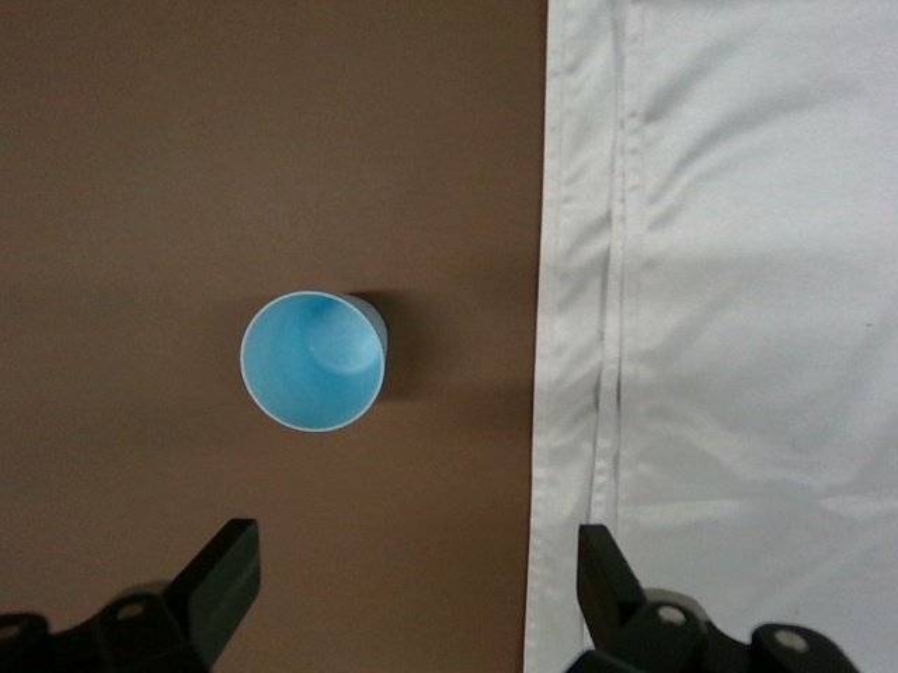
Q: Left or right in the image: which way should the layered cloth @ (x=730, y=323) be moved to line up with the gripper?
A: Left
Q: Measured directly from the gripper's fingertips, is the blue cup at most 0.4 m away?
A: Yes
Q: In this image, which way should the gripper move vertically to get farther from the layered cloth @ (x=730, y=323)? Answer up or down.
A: Down
